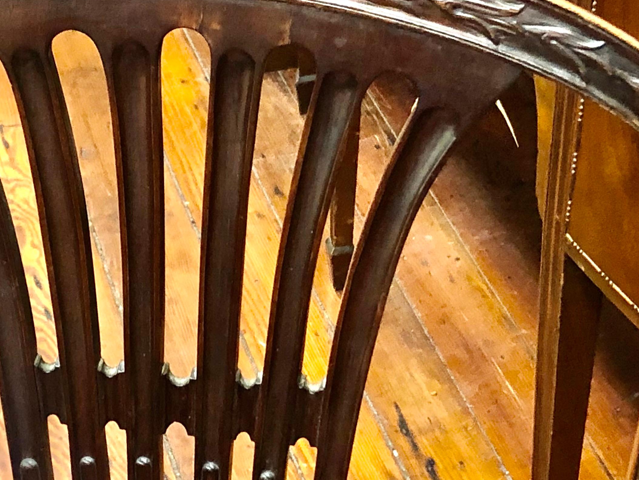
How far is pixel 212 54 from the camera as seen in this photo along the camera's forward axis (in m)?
0.55

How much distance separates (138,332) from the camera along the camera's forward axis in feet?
2.04

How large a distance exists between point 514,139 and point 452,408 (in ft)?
1.28

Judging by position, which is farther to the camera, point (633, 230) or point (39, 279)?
point (39, 279)

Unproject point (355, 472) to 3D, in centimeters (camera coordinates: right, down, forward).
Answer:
(4, 28, 146)

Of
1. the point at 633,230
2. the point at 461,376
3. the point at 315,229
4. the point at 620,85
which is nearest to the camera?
the point at 620,85

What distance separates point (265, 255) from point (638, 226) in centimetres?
93

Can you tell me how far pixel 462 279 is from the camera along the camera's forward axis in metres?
1.74

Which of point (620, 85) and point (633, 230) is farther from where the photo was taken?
point (633, 230)

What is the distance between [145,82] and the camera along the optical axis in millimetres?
559

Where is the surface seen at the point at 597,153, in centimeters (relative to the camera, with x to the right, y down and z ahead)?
(21, -6, 93)

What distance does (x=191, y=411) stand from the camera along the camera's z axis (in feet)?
2.13

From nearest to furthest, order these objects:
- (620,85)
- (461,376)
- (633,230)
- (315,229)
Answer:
(620,85)
(315,229)
(633,230)
(461,376)

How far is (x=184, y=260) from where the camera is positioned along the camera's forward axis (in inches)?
68.9

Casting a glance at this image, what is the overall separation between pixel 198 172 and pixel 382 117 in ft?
1.11

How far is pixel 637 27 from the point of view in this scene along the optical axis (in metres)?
0.84

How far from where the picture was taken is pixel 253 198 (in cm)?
186

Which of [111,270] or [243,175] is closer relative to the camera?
[243,175]

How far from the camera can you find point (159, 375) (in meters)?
0.64

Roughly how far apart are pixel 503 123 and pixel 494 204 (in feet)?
0.40

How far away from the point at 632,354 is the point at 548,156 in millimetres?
706

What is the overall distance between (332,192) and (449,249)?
1.19 metres

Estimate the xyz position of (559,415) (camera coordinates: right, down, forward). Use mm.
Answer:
(216, 158, 1101)
